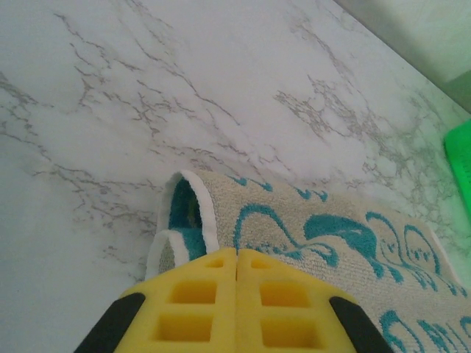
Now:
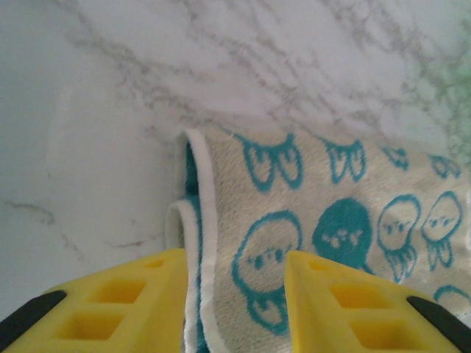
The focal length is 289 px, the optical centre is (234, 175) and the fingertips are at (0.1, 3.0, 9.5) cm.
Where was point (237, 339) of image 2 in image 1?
out of view
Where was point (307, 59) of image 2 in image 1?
[268, 156]
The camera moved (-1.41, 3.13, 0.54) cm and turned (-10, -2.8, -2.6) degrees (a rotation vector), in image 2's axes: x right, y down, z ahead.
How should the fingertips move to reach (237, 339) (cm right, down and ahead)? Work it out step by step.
Same point in image 1: out of view, so can't triangulate
Estimated depth ≈ 13.6 cm
Right of the camera = (x - centre x) × depth / focal length = (237 - 234) × 13.6 / 289 = 0.1 cm
Down from the camera = (y - centre y) × depth / focal length = (339 - 175) × 13.6 / 289 = 7.7 cm
From the fingertips = (right, down, depth) - fingertips = (0.1, 7.7, 13.6) - (0.1, 3.0, 9.5) = (0.0, 4.7, 4.1) cm
Would closing now pinch that exact spot? no
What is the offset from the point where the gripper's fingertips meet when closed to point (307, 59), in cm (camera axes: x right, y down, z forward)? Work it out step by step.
Same point in image 1: (268, 156)
Lens distortion: small
Corrected for the turn = (268, 156) rotated by (10, 2.8, 2.6) degrees = (286, 106)
Disparity in y = 106 - 59 = 47 px
Pixels from centre = 106 - 175 = -69 px
Depth = (focal length × move down - pixels from centre × move ahead) / disparity = (289 × 3.13 - (-69) × 0.54) / 47 = (904.57 - (-37.26)) / 47 = 941.83 / 47 = 20.0 cm
Right of the camera = (x - centre x) × depth / focal length = (307 - 234) × 20.0 / 289 = 5.1 cm
Down from the camera = (y - centre y) × depth / focal length = (59 - 175) × 20.0 / 289 = -8.0 cm
From the fingertips = (right, down, depth) - fingertips = (5.1, -8.0, 20.0) - (0.1, 3.0, 9.5) = (5.0, -11.0, 10.5) cm
Would closing now pinch that exact spot? no
